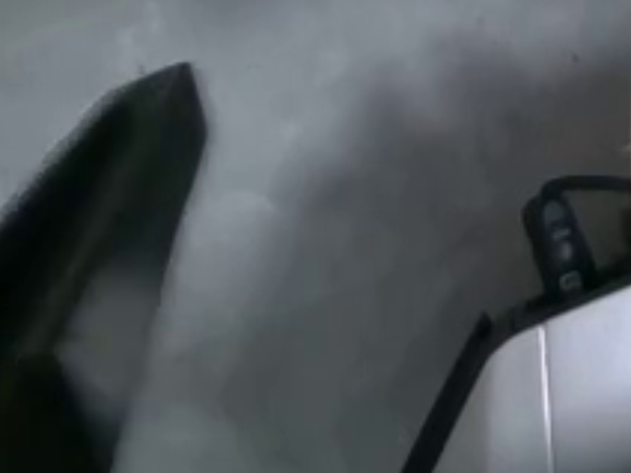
| range to the surface at (40, 72) | 753 mm |
| lens-to-surface at (221, 397) distance | 771 mm |
| the surface at (623, 287) distance from viewpoint | 466 mm |
| the surface at (61, 96) distance from viewpoint | 753 mm |
